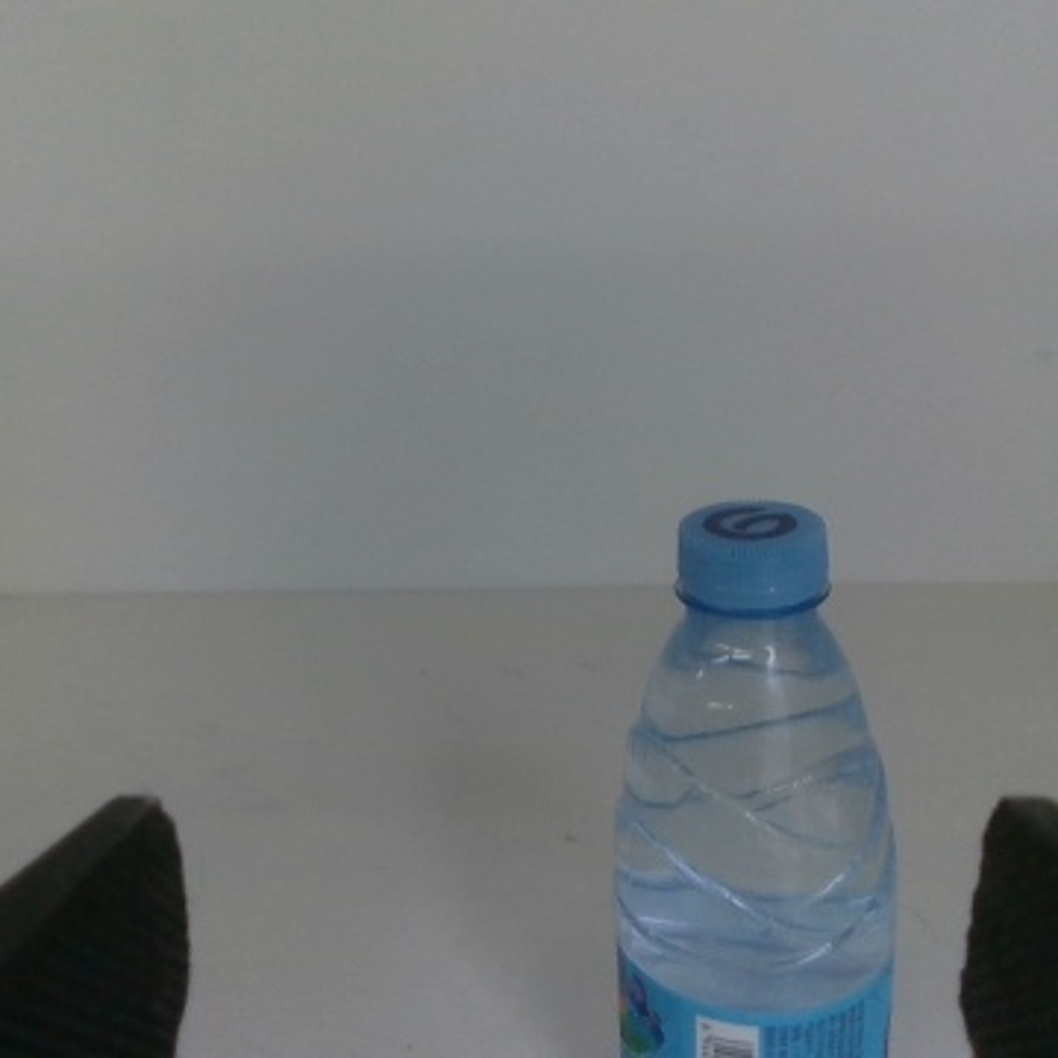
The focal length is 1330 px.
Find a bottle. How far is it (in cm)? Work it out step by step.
Location: (756, 868)
Endpoints: (624, 780), (883, 780)
Size in pixels = 883 - 624 = 259 px
Actual size ≈ 5.6 cm
Depth = focal length × actual size / size in pixels = 1330 × 5.6 / 259 = 28.8 cm
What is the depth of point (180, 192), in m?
0.610
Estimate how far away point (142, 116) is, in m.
0.598
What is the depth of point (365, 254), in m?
0.614
